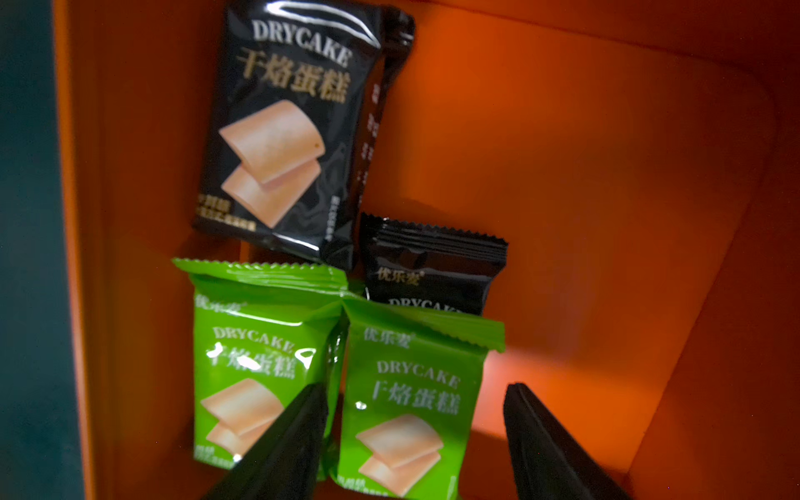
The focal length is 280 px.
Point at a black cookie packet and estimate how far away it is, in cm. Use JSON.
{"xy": [429, 266], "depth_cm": 10.4}
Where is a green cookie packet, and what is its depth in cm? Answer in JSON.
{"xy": [418, 351], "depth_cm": 9.5}
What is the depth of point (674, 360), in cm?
11.5
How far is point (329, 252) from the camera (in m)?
0.095
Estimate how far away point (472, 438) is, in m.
0.131
